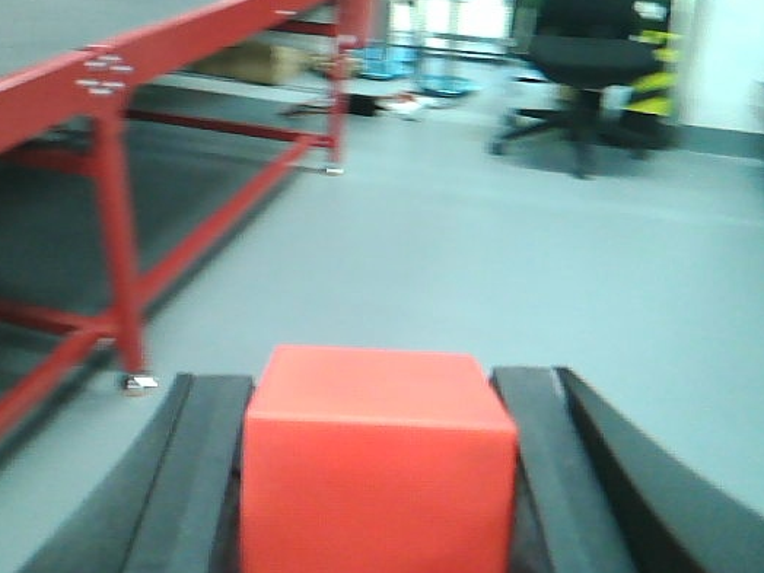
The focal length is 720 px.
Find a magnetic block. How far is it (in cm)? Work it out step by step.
Pixel: (381, 451)
Edges: (244, 469), (513, 481)
Size in the image = √((513 - 244)² + (481 - 469)²) = 269 px
Actual size ≈ 3.4 cm
Distance from the camera = focal length × actual size / size in the image = 720 × 3.4 / 269 = 9.1 cm
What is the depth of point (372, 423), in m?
0.089
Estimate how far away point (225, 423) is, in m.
0.096
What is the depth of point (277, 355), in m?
0.110
